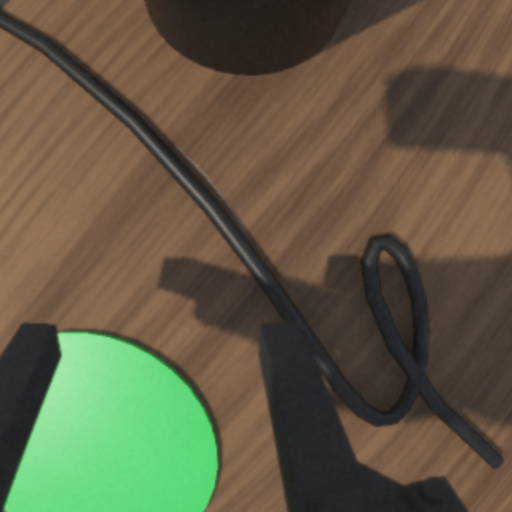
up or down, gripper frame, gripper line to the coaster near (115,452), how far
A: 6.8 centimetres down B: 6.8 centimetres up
A: 6.8 centimetres down
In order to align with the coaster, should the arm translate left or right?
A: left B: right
A: left
